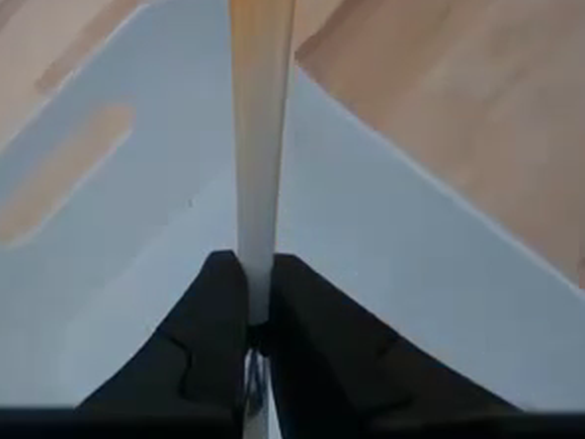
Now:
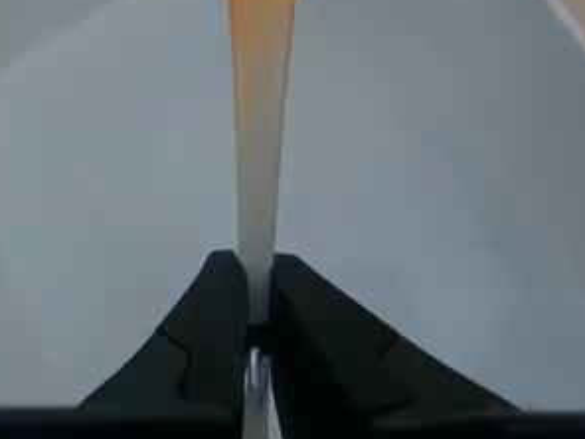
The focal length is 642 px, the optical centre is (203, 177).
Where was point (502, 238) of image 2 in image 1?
[506, 371]
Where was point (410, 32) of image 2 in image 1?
[383, 222]
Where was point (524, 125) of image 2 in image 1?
[493, 274]
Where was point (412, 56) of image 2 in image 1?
[390, 240]
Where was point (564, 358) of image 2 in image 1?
out of view
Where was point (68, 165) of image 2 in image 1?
hidden
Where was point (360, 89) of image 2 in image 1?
[358, 276]
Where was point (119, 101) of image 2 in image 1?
hidden
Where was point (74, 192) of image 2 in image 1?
hidden
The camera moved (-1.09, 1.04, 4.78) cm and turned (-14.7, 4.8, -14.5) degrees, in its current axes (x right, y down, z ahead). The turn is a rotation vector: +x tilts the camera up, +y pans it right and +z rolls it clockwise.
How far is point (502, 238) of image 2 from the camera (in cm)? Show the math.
In image 1: (506, 371)
Lens distortion: small
Corrected for the turn = (506, 371) rotated by (14.7, -4.8, 14.5) degrees = (396, 255)
Disparity in x = 396 - 502 = -106 px
Pixels from centre = 396 - 203 = 193 px
Depth = (focal length * move right - pixels from centre * move ahead) / disparity = (642 * (-1.09) - 193 * 4.78) / (-106) = (-699.78 - 922.54) / (-106) = -1622.32 / (-106) = 15.3 cm
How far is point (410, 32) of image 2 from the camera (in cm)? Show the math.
In image 1: (383, 222)
Lens distortion: small
Corrected for the turn = (383, 222) rotated by (14.7, -4.8, 14.5) degrees = (331, 95)
Disparity in x = 331 - 410 = -79 px
Pixels from centre = 331 - 203 = 128 px
Depth = (focal length * move right - pixels from centre * move ahead) / disparity = (642 * (-1.09) - 128 * 4.78) / (-79) = (-699.78 - 611.84) / (-79) = -1311.62 / (-79) = 16.6 cm
